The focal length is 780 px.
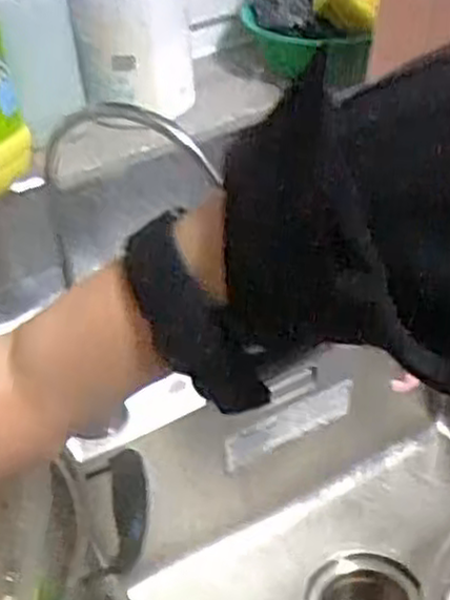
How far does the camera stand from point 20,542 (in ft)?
1.305

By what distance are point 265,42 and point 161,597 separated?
0.504m

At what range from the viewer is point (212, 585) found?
72.6 centimetres

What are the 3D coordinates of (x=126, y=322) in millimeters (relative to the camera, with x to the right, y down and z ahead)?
(-37, 9, 295)

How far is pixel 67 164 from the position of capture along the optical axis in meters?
0.618

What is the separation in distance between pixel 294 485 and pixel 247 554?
8.6 cm

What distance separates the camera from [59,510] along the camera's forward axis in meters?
0.445

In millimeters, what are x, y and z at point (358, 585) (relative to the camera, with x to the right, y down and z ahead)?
(138, 294, 767)

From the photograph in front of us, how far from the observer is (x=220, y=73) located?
2.466 feet

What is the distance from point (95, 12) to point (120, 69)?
4.3cm

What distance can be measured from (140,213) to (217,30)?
0.704 feet

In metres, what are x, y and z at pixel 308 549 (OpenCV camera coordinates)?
(0.087, 0.257, 0.775)

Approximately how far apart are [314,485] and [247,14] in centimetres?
44.6

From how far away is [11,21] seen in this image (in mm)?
603

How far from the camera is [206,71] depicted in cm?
75.1

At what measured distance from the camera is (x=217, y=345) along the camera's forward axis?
0.964 ft

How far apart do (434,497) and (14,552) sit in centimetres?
52.7

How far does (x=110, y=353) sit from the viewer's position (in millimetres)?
302
